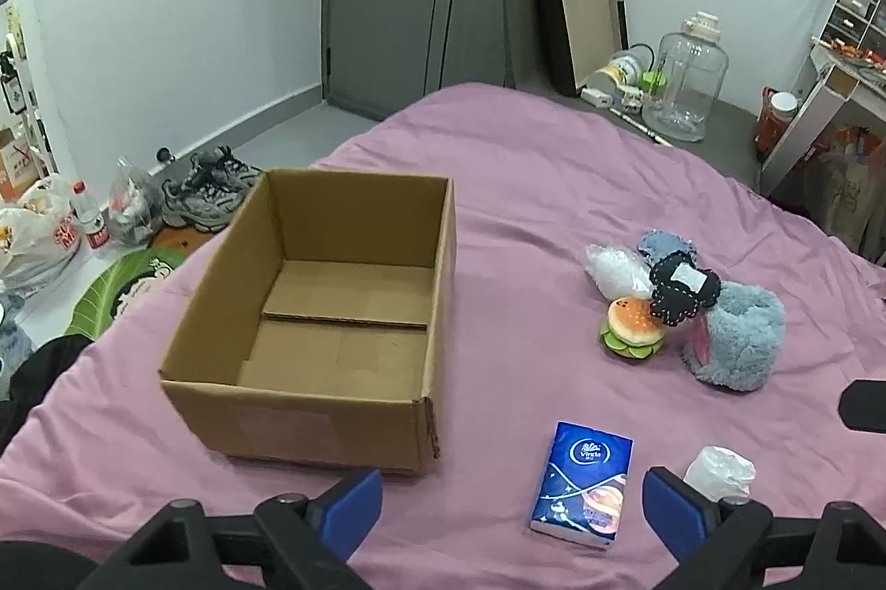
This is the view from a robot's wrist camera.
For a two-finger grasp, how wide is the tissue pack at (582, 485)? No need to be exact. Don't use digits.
five centimetres

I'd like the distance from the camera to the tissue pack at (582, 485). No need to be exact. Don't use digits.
twenty-nine centimetres

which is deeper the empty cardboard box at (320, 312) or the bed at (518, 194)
the bed

